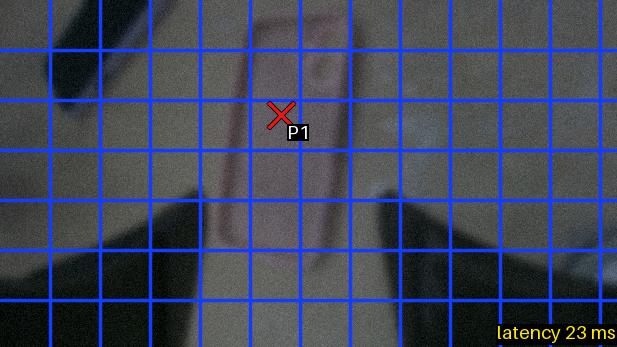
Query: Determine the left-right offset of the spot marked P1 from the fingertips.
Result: 0.8 cm to the left
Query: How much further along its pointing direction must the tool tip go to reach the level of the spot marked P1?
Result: 9.6 cm
